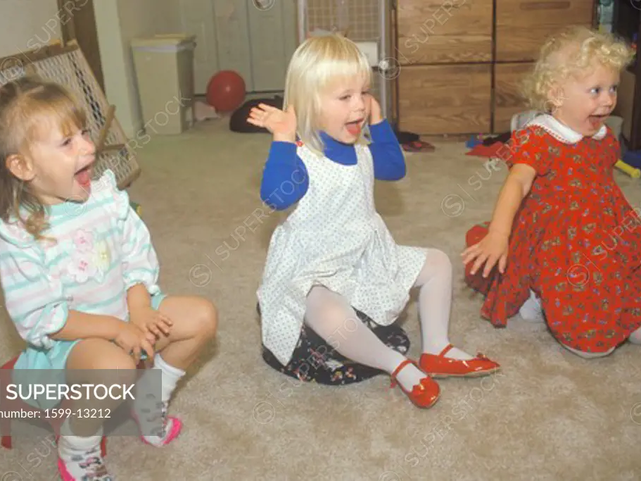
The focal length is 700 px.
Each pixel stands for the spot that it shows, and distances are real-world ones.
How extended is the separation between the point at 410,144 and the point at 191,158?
0.95m

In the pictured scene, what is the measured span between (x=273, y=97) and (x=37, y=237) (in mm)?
3044

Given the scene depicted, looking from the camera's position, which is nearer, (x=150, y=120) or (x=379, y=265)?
(x=379, y=265)

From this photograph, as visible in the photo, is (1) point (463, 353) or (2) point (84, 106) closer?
(1) point (463, 353)

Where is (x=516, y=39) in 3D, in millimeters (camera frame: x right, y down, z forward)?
(833, -858, 2994)

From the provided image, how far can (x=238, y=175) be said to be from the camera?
2742mm

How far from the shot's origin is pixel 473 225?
6.83 feet

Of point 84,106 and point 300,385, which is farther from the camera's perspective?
point 84,106

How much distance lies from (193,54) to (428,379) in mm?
3078

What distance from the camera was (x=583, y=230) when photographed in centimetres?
141

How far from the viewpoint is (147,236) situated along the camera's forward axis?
47.4 inches

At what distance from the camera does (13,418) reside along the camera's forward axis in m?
1.22

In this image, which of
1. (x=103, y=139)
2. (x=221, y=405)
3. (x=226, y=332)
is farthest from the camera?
(x=103, y=139)

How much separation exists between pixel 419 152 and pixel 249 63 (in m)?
1.94

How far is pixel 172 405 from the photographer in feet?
4.22

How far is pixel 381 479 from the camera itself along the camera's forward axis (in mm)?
1085

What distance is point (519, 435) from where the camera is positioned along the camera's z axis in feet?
3.82

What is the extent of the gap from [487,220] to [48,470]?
4.68 feet

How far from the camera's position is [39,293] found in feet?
3.43

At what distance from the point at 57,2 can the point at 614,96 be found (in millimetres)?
2082

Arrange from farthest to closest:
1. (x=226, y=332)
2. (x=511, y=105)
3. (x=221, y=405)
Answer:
1. (x=511, y=105)
2. (x=226, y=332)
3. (x=221, y=405)

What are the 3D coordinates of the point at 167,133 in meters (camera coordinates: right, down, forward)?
(-0.77, -0.54, 3.55)

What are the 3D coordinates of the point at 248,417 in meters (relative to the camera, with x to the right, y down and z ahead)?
(-0.13, 0.32, 1.25)
